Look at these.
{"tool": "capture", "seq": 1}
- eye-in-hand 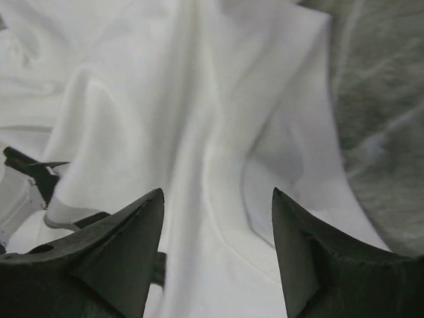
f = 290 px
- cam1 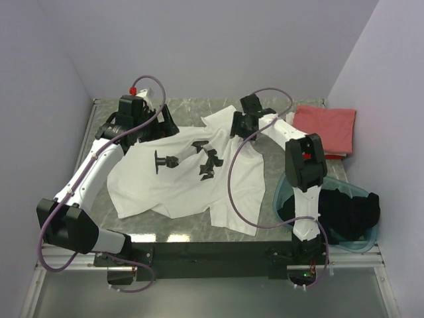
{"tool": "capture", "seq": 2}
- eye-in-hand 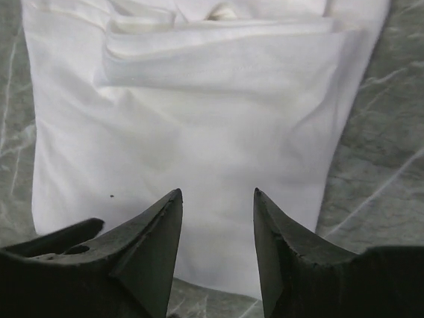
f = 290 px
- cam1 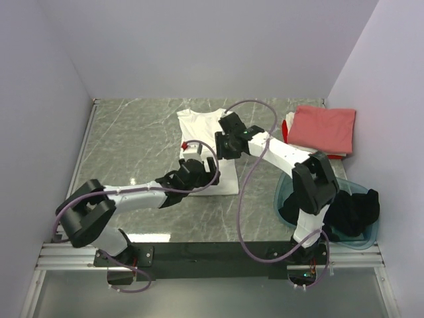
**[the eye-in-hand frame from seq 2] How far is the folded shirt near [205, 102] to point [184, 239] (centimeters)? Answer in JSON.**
{"value_cm": 12}

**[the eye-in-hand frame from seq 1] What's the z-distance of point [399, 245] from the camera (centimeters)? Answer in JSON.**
{"value_cm": 17}

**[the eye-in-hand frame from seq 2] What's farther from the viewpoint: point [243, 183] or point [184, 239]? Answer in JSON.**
{"value": "point [184, 239]"}

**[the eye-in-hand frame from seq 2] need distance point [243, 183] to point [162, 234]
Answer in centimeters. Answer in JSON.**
{"value_cm": 13}

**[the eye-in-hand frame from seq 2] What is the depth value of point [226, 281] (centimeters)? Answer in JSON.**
{"value_cm": 27}

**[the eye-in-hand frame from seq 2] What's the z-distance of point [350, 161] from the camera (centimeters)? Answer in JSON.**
{"value_cm": 20}

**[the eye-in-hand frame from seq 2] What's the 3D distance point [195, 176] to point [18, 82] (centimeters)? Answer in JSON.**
{"value_cm": 17}

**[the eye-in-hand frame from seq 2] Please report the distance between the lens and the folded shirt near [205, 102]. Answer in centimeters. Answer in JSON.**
{"value_cm": 21}

